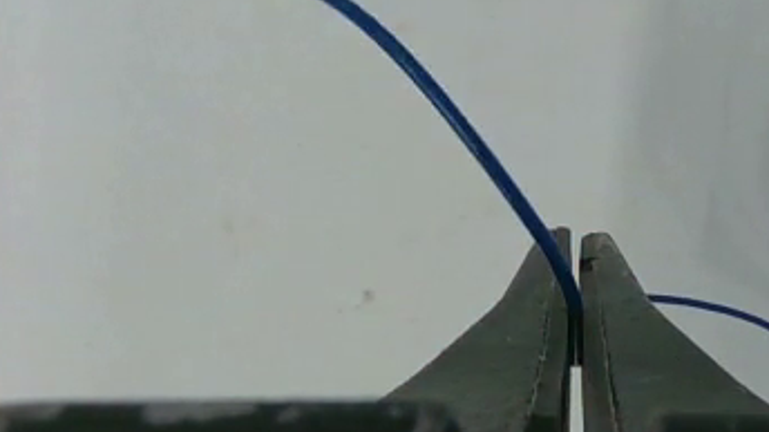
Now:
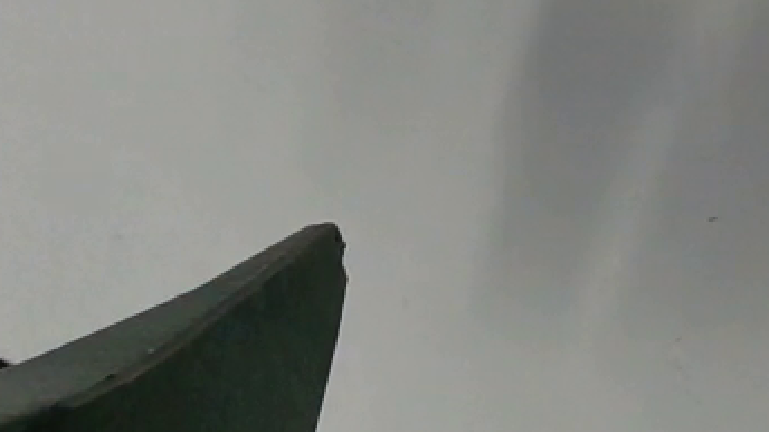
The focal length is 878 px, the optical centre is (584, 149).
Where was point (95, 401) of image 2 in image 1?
on the gripper
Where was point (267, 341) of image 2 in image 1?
on the gripper
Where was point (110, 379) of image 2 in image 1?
on the gripper
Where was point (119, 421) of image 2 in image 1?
on the gripper
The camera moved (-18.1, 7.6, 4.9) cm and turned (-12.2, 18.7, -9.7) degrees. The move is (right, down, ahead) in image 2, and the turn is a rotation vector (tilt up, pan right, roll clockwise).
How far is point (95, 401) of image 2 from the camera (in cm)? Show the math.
Same point in image 1: it moves with the camera, so can't triangulate
Depth ≈ 7.7 cm
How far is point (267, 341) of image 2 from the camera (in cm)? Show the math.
Same point in image 1: it moves with the camera, so can't triangulate
Depth ≈ 11.5 cm
